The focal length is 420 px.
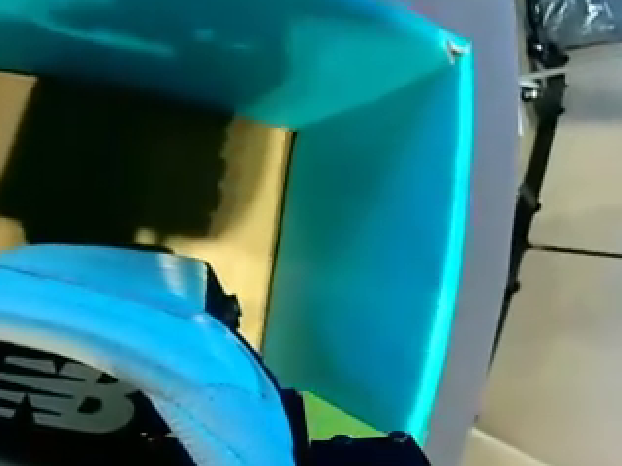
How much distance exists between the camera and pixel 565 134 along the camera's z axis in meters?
1.489

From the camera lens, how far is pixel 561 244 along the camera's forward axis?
131.7 centimetres

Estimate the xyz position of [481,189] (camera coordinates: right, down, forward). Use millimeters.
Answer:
(149, -37, 341)

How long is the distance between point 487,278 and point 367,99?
0.238 meters

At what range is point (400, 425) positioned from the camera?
134mm

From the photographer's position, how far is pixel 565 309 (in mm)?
1200

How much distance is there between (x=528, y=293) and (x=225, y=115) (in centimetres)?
144.9

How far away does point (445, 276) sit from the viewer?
13.2 centimetres

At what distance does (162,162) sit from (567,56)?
2064mm

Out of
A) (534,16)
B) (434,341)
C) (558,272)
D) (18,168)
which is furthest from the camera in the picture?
(534,16)

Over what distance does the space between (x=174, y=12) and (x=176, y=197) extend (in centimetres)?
11.6

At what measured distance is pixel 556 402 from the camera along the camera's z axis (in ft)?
3.537

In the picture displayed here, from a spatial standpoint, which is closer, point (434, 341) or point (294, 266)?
point (434, 341)

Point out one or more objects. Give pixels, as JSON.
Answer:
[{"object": "shoe", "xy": [48, 325]}]

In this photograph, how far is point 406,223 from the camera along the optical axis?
0.150 meters

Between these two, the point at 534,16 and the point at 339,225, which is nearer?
the point at 339,225

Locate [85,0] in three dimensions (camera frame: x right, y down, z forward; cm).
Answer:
(-7.7, -8.3, 11.4)

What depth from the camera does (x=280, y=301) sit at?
23.5 cm
